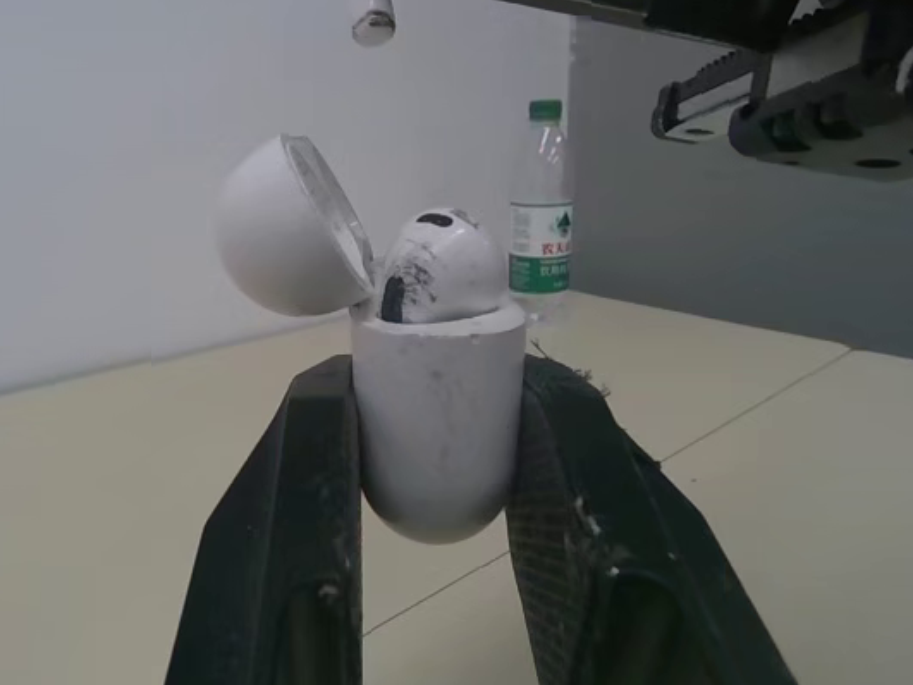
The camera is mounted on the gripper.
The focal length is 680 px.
(1) Taking the white earbud case located at x=437, y=422 as the starting point, is the lid located at x=291, y=228 up or down in the frame?
1: down
2: up
Solution: 2
(2) To bring the lid located at x=291, y=228 to the white earbud case located at x=437, y=422, should the robot move it toward the left or the right side of the image?
1: left
2: right
Solution: 2
(3) Is the lid located at x=291, y=228 wider than what fits between fingers that open to 4.2 centimeters?
1: No
2: Yes
Solution: 1
